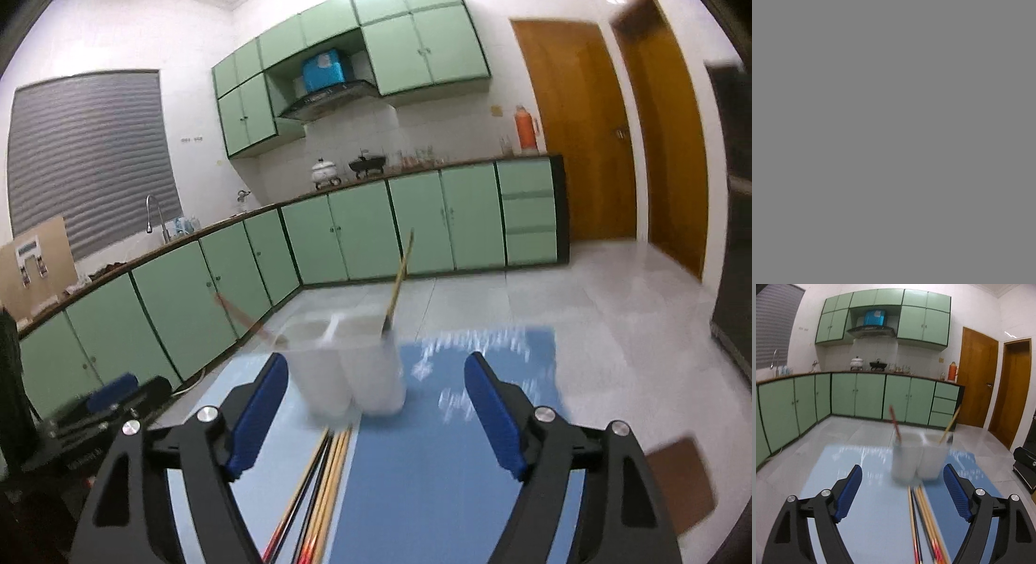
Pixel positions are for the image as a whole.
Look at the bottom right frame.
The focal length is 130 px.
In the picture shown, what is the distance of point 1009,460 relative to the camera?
1314mm

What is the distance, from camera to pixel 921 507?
254mm

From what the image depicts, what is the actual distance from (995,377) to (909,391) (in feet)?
6.343

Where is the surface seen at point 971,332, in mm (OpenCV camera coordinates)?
(1434, -1814, 1794)

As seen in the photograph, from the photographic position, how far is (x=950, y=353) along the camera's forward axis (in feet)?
6.700

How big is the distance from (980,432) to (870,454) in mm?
2491

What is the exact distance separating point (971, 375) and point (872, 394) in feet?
6.173

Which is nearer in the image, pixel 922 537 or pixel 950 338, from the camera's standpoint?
pixel 922 537

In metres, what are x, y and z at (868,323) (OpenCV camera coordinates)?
(-0.484, -1.716, 1.728)

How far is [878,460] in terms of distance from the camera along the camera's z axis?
40.9 centimetres

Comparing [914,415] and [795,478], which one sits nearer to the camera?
[795,478]

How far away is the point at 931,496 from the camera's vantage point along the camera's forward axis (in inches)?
11.38

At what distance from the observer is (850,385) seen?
1928 millimetres

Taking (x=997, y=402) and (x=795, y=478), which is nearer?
(x=795, y=478)

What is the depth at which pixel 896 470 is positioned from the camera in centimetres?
33.0

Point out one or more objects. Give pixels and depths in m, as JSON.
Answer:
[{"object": "blue table", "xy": [868, 521], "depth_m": 0.212}, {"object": "white holder", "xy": [918, 458], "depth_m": 0.318}]

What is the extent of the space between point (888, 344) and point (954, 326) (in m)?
1.319

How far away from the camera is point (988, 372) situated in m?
2.048
